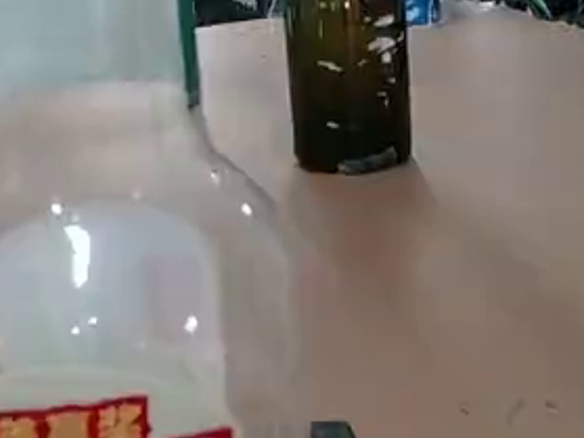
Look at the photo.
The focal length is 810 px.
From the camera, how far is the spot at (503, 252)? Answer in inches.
about 17.1 in
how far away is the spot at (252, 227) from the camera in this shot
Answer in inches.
about 4.2 in
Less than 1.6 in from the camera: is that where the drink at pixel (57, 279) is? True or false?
false
